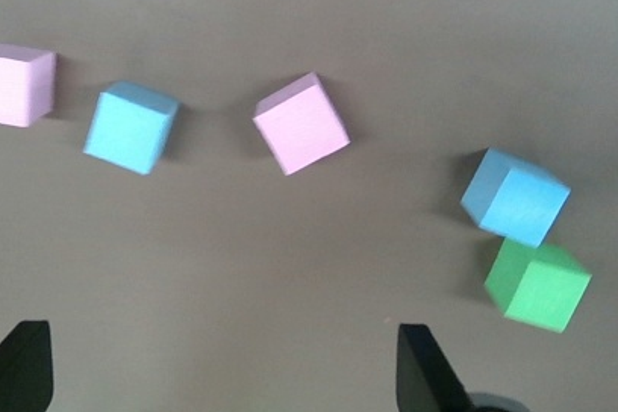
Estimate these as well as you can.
Q1. left or right: which way must the purple block at [5, 82] be moved to line up with the gripper?
A1. right

Q2. Toward the light blue block at [132, 120]: must the purple block at [5, 82] shift left or right in the frame?
A2. right

